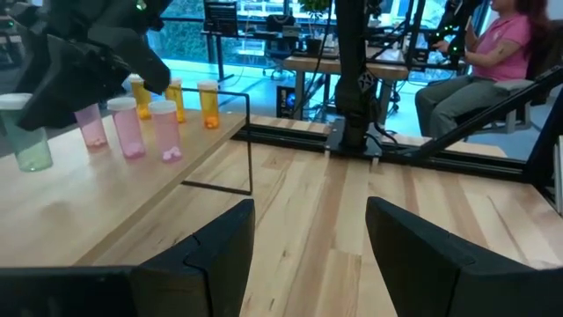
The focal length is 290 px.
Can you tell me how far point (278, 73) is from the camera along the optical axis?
13.471 ft

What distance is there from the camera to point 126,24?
236 millimetres

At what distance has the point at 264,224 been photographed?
1.453ft

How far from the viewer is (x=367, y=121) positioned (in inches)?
24.55

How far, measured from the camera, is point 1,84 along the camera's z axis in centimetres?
246.5

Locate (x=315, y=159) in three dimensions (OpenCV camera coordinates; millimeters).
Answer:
(69, -3, 638)

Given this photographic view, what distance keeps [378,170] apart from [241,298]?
56.1 cm

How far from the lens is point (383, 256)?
0.09m

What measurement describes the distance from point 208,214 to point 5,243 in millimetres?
277

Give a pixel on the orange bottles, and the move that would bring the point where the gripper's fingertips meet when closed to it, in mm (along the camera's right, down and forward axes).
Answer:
(209, 104), offset (-111, -96, 274)

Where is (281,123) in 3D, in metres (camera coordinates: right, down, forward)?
(-0.010, -0.107, 0.817)

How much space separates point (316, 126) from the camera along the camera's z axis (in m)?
0.81

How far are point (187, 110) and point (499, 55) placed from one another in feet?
6.20

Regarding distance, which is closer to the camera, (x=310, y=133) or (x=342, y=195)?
(x=342, y=195)

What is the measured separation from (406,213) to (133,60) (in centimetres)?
19.5

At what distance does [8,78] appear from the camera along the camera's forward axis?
2.57 metres

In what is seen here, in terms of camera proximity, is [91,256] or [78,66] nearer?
[91,256]

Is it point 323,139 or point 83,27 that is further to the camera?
point 323,139
